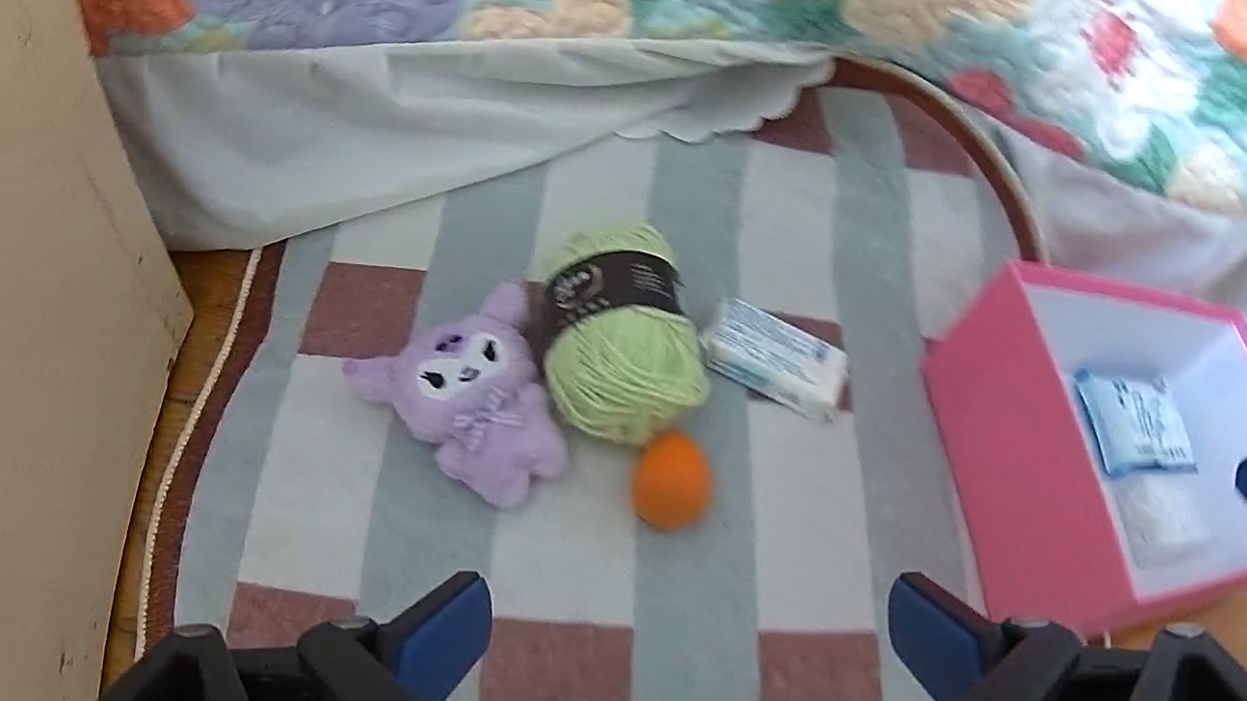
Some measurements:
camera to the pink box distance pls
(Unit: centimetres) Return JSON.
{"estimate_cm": 36.9}
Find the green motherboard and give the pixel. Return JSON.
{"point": null}
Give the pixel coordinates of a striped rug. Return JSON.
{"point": [579, 687]}
